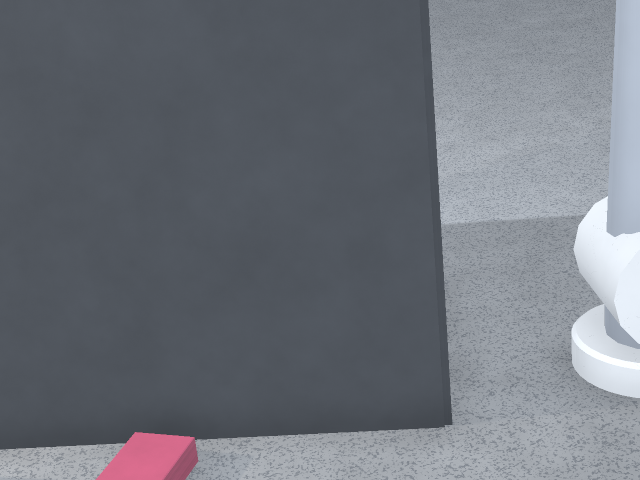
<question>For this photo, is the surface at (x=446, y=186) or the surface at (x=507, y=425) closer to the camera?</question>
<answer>surface at (x=507, y=425)</answer>
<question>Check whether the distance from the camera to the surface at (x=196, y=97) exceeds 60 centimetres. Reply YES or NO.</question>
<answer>YES</answer>
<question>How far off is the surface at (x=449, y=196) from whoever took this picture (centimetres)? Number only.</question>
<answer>144.7</answer>
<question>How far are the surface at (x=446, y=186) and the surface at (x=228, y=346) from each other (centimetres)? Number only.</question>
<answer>65.4</answer>
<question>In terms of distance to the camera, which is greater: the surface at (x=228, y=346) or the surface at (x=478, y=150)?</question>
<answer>surface at (x=478, y=150)</answer>
